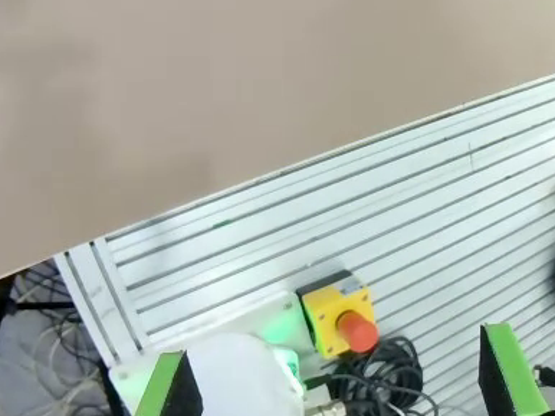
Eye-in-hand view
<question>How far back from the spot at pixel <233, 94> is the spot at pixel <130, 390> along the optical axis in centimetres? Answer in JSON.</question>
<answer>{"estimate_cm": 16.2}</answer>
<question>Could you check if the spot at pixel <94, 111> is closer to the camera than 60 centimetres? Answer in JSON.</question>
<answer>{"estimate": true}</answer>
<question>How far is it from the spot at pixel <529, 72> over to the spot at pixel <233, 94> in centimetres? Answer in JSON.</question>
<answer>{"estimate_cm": 32.3}</answer>
